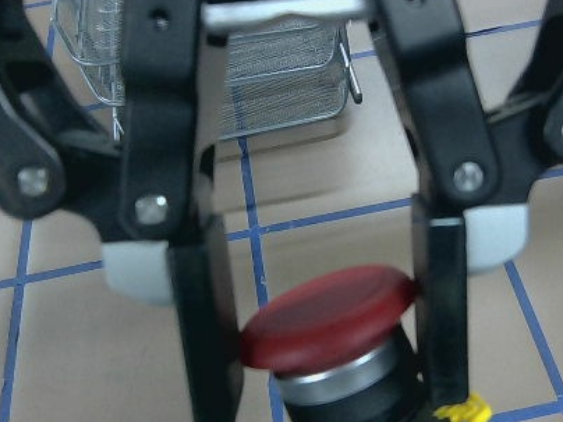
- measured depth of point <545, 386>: 53.2 cm
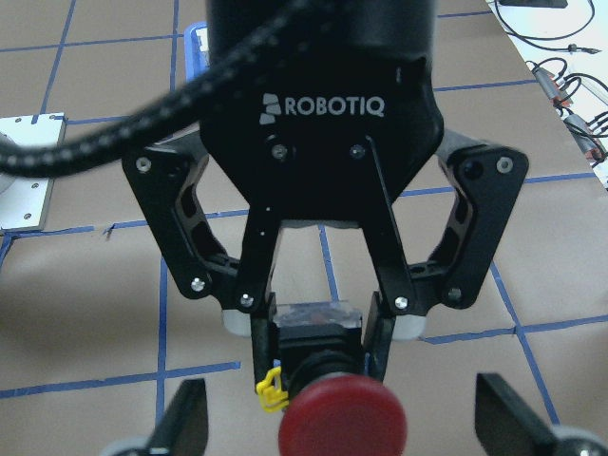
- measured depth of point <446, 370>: 56.8 cm
